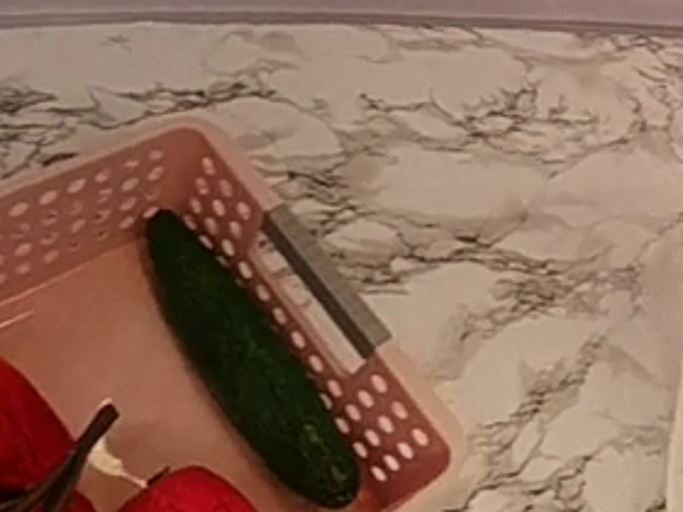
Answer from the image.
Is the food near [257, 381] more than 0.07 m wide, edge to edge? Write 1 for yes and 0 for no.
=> 0
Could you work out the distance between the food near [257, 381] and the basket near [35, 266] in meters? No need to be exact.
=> 0.13 m.
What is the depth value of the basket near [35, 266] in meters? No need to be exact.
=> 0.41 m.
